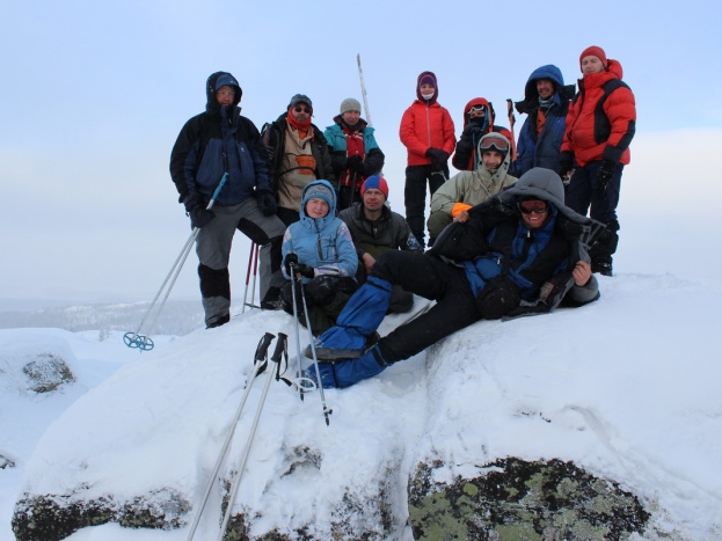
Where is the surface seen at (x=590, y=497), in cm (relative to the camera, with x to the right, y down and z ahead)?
(126, 125, 299)

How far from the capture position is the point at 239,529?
10.8 ft

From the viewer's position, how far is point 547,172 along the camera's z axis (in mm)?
4417

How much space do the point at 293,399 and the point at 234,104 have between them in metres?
3.60

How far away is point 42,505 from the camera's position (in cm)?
359

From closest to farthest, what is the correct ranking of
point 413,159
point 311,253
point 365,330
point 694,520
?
point 694,520, point 365,330, point 311,253, point 413,159

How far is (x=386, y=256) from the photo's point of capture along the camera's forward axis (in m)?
4.56

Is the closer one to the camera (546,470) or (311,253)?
(546,470)

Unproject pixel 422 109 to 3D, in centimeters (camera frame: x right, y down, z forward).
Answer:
(81, -214, 719)

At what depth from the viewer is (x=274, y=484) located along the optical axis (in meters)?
3.39

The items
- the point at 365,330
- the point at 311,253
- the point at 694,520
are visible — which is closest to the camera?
the point at 694,520

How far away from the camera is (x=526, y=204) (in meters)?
4.35

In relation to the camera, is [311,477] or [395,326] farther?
[395,326]

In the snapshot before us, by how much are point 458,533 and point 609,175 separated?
13.0 ft

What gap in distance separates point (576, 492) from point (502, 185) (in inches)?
139

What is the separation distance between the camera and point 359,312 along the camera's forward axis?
4352mm

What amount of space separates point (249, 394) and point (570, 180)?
14.1 ft

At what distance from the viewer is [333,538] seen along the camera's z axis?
10.6 feet

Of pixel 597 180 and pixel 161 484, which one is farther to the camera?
pixel 597 180

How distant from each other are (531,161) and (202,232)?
12.9 feet

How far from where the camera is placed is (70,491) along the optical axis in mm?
3585

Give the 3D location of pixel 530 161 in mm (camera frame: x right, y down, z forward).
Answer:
(2038, -1314, 6556)

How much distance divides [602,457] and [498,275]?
1.73 m
